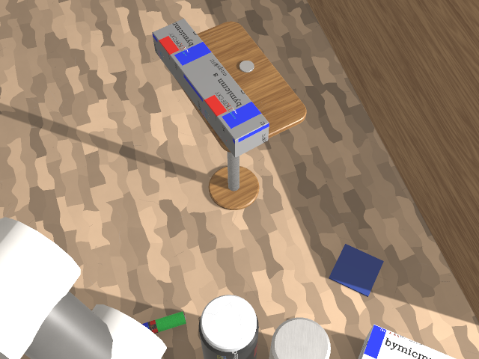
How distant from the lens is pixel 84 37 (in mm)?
1203

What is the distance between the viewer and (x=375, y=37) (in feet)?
4.866

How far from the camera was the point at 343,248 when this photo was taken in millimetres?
971

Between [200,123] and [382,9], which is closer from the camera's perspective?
[200,123]

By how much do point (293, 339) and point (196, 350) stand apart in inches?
6.69

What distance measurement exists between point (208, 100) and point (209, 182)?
0.314m

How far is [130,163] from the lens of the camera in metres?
1.056

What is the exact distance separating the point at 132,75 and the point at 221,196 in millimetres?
307

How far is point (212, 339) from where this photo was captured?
0.758 metres

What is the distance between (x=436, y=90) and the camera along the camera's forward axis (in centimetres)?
127.3

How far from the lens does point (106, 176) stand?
41.03 inches

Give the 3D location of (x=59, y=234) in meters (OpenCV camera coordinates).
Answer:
(-0.280, 0.086, 0.987)

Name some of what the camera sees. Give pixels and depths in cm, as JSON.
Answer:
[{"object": "coin", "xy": [246, 66], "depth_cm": 81.1}, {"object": "tile", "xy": [356, 270], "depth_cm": 95.2}]

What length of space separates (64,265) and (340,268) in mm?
458

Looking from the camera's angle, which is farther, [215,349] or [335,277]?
[335,277]

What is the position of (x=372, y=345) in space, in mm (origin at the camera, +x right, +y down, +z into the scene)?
(173, 217, 825)

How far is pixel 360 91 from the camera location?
1.660m

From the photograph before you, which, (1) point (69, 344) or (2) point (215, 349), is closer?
(1) point (69, 344)
